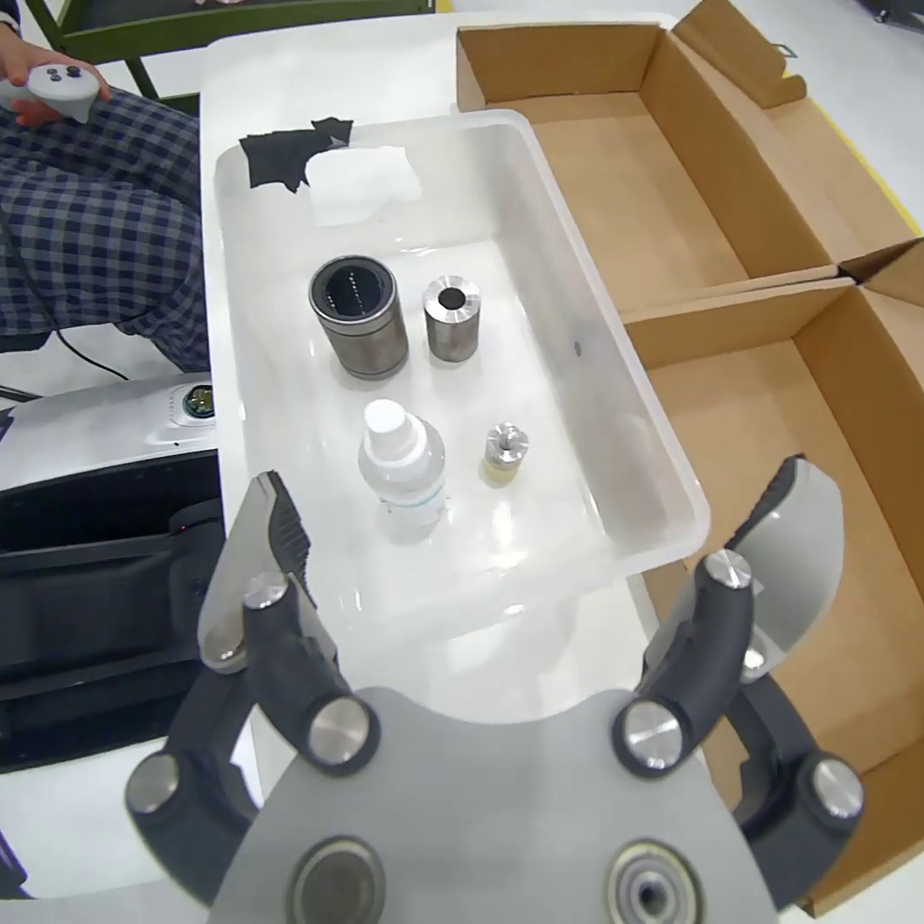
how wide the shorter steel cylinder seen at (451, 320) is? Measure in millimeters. 35
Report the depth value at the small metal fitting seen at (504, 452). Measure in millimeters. 252
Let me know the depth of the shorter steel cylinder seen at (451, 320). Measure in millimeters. 274
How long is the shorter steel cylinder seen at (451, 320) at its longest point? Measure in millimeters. 61
